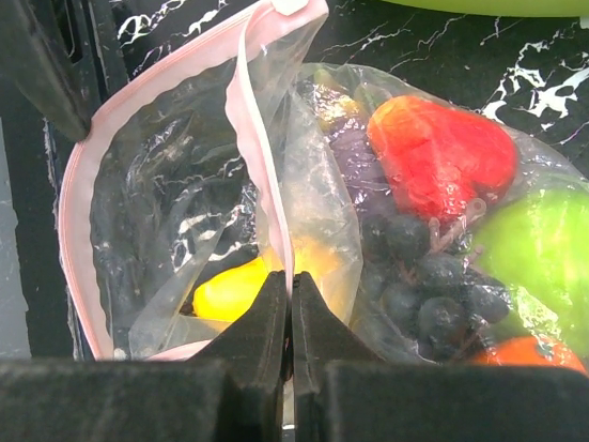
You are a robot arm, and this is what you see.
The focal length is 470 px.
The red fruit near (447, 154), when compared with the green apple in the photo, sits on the left.
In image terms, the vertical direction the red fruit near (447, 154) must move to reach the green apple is down.
